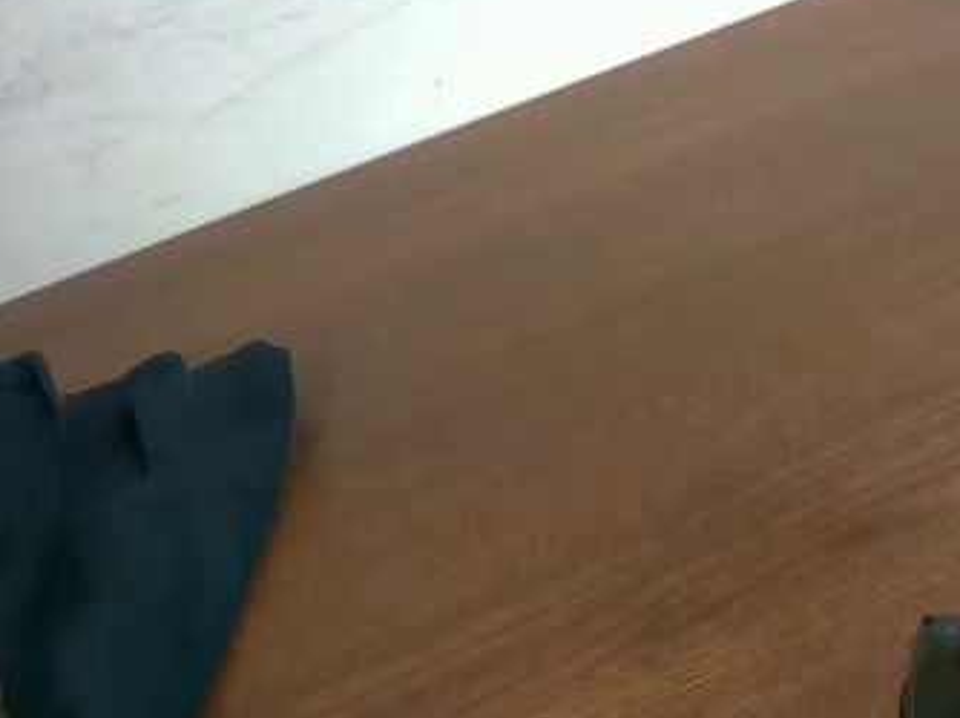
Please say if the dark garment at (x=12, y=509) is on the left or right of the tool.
Hmm, left.
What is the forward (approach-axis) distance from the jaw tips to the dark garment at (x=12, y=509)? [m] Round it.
0.20 m in the pointing direction.
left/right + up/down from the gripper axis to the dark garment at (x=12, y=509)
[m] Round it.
The gripper should go 0.16 m to the left and 0.12 m down.
